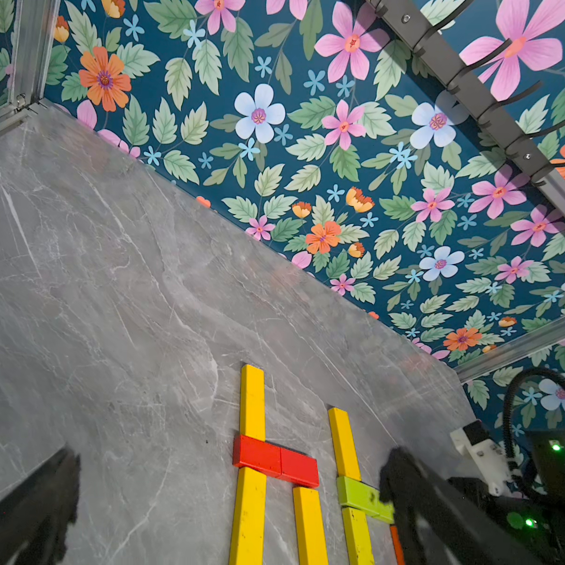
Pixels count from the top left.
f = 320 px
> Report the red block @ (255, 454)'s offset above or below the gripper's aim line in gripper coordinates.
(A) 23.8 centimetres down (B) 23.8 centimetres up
A
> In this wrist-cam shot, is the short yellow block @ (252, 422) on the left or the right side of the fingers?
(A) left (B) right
B
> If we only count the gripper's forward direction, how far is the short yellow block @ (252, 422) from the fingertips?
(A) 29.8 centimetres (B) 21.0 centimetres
B
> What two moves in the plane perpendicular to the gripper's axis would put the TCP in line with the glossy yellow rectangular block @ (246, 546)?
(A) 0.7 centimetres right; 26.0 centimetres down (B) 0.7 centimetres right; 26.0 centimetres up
A
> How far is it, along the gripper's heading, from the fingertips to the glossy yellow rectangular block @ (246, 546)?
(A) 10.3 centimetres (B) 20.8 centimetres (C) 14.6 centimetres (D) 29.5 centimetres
A
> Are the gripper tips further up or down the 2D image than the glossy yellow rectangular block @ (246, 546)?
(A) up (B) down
A
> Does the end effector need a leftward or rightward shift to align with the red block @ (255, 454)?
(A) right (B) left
A
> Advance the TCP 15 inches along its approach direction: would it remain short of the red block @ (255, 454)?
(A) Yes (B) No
B
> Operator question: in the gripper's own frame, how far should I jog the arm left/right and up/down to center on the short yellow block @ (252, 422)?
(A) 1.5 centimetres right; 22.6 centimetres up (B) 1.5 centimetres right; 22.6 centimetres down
B
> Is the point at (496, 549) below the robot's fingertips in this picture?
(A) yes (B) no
A
